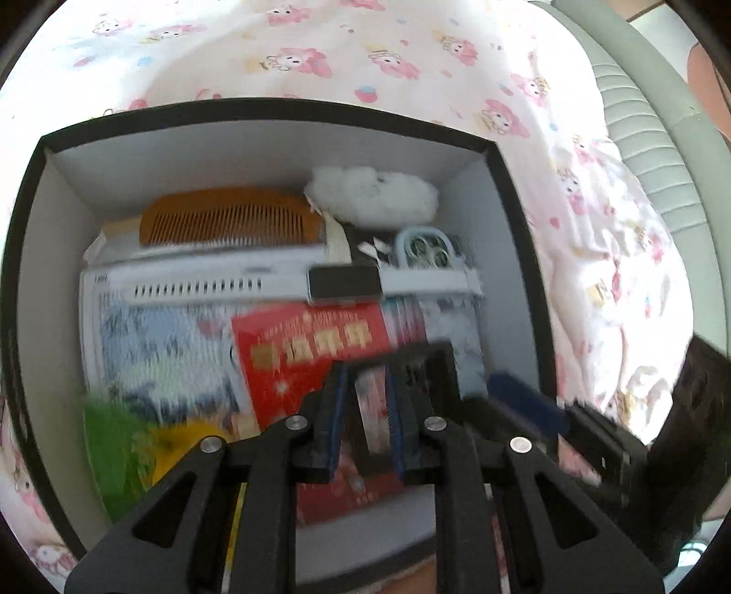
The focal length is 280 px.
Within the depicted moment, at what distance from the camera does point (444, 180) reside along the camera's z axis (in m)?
0.212

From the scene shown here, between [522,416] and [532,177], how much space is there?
358 millimetres

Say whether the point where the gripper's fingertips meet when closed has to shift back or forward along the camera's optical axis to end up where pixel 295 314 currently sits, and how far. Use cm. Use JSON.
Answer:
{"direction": "forward", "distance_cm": 2.6}

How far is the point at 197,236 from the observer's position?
15.0 centimetres

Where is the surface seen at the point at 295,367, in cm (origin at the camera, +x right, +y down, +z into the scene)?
(-3.8, 3.9, 15.1)

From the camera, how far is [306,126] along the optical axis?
0.433 feet

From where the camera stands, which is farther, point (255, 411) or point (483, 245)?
point (483, 245)

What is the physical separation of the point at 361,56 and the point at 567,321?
444mm

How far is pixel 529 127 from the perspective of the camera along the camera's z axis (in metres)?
0.347

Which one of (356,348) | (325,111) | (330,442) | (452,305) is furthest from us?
(452,305)

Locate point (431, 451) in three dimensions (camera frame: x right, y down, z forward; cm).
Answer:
(1.9, 4.4, 7.0)

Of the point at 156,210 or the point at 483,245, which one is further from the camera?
the point at 483,245

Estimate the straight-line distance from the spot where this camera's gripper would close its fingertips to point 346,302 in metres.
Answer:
0.049

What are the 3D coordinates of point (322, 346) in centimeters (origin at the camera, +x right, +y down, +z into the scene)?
(-2.4, 2.8, 15.8)

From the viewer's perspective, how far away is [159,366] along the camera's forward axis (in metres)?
0.126

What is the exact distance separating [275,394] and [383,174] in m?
0.155

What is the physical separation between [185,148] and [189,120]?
22 mm

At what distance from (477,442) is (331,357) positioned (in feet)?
0.334

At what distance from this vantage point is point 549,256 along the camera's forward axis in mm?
305

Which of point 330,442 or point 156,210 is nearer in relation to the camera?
point 330,442

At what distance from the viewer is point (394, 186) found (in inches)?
7.02

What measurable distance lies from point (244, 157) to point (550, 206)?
0.383 m

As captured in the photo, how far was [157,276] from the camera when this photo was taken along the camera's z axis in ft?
0.437

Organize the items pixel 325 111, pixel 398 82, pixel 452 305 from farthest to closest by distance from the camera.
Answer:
pixel 398 82 → pixel 452 305 → pixel 325 111

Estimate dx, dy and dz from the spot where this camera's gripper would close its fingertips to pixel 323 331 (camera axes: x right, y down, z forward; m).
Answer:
(-0.023, -0.016, 0.029)

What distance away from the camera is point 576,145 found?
35.7 centimetres

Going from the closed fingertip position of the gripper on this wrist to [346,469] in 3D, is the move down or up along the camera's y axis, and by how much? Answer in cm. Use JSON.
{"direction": "down", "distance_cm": 6.9}
